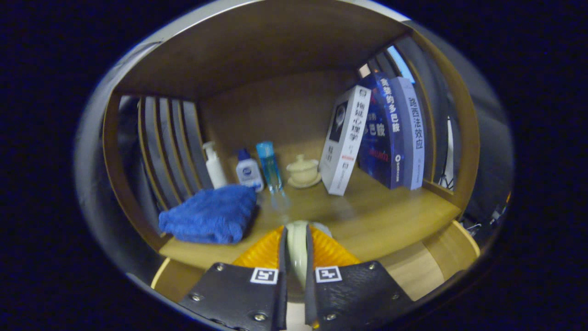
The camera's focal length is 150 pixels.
the wooden shelf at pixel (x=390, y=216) distance to camera: 20 cm
the lidded cup distance to camera: 35 cm
the blue bottle at pixel (x=269, y=167) distance to camera: 37 cm
the small bottle at pixel (x=248, y=173) distance to camera: 39 cm
the white pump bottle at pixel (x=215, y=165) distance to camera: 37 cm
the folded blue towel distance to camera: 19 cm
